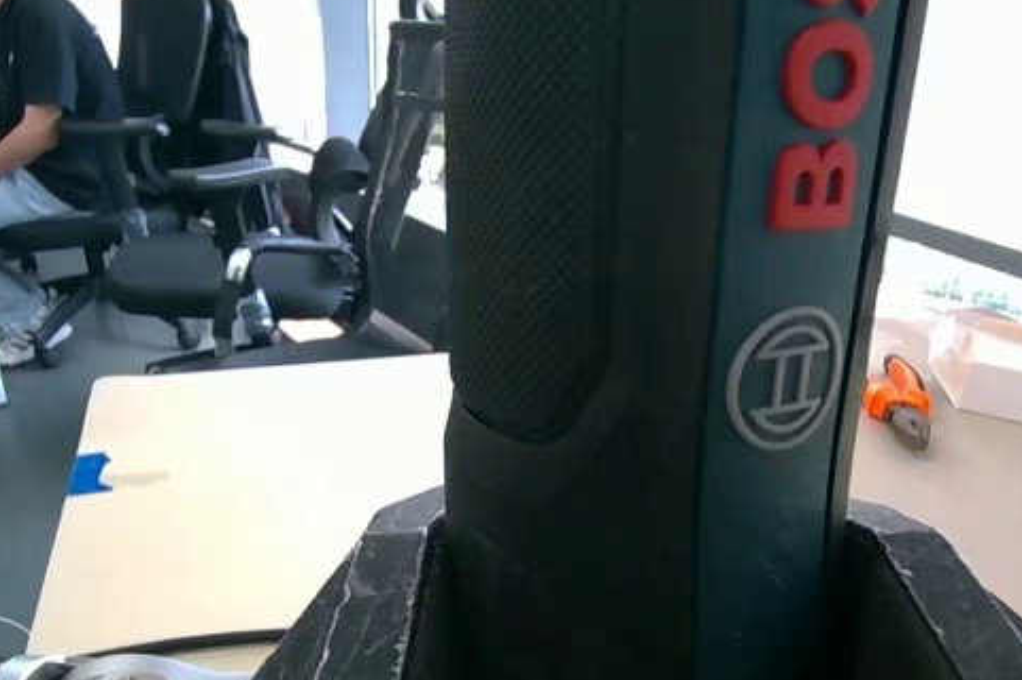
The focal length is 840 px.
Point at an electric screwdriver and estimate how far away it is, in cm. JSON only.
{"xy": [672, 160], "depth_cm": 5.6}
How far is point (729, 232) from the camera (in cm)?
5.8
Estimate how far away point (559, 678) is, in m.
0.072
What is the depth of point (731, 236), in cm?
5.8
